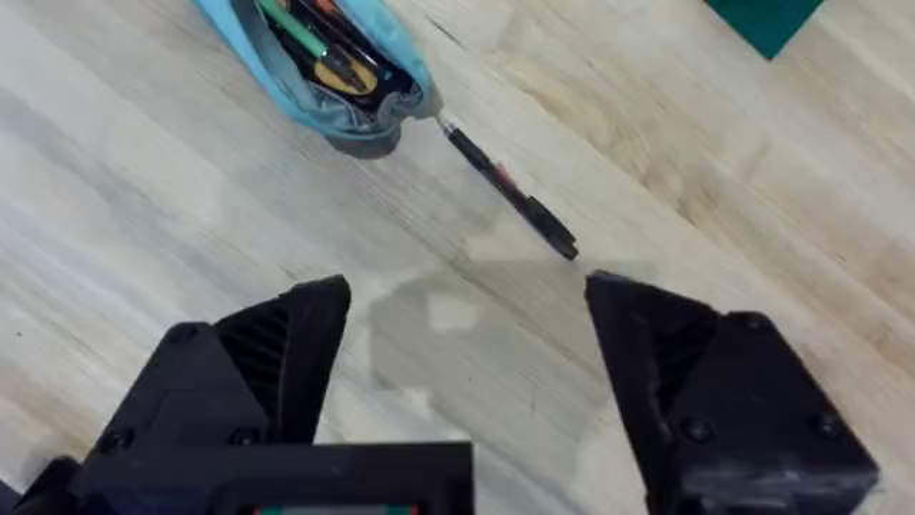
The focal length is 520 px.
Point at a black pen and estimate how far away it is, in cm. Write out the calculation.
Location: (541, 219)
Edges: (443, 120), (577, 255)
Span in the image = sqrt((577 - 443)^2 + (255 - 120)^2) = 190 px
Real span ≈ 13.9 cm
Depth = focal length * real span / span in the image = 520 * 13.9 / 190 = 38.0 cm
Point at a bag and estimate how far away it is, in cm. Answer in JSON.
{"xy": [360, 130], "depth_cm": 32.5}
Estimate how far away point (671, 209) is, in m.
0.391
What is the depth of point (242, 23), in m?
0.292
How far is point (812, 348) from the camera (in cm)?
39.5
